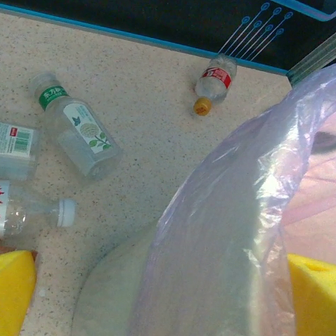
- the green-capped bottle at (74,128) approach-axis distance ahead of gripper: 25.3 cm
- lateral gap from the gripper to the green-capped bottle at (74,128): left 9.7 cm
